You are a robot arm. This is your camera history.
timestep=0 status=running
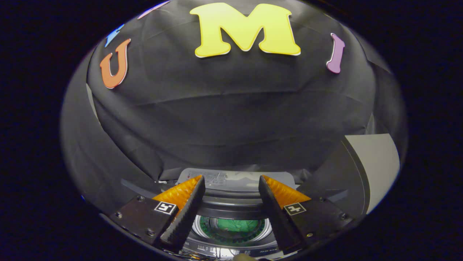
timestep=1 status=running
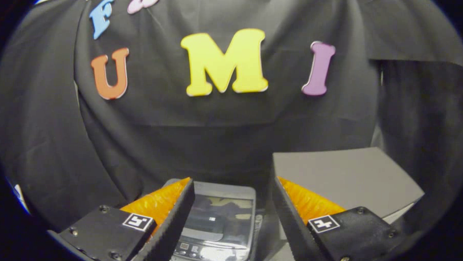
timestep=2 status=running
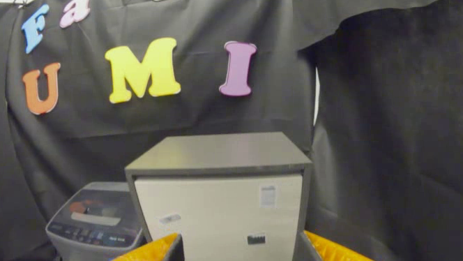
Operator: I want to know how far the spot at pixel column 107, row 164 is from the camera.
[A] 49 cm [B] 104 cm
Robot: [B] 104 cm
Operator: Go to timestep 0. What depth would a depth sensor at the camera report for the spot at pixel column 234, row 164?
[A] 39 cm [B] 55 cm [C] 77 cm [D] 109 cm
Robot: [C] 77 cm
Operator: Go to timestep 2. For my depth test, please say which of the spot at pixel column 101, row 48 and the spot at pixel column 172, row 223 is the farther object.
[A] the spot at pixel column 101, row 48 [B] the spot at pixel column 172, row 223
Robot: [A] the spot at pixel column 101, row 48
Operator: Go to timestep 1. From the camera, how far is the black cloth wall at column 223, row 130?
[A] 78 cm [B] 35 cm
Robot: [A] 78 cm
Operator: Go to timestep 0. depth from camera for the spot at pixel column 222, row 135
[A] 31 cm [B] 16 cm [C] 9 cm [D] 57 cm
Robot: [D] 57 cm
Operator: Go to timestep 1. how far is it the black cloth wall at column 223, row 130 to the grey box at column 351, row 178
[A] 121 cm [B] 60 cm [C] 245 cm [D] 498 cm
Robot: [B] 60 cm
